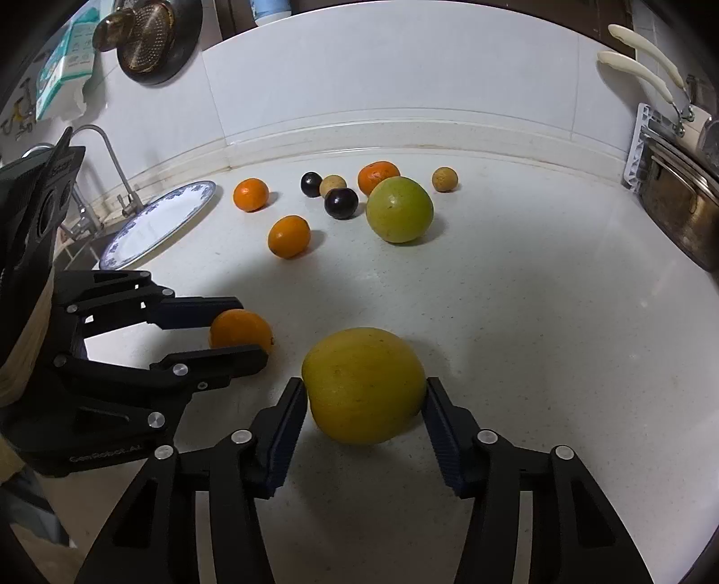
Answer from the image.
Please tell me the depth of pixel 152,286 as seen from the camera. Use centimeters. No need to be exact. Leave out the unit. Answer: 13
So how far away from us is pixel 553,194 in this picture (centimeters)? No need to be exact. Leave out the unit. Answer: 25
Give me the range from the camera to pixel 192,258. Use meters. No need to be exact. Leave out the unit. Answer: 0.24
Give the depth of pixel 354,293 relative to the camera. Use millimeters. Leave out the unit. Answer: 182
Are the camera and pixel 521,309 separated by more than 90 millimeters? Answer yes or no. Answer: Yes
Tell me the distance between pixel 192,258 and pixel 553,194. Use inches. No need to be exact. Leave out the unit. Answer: 16
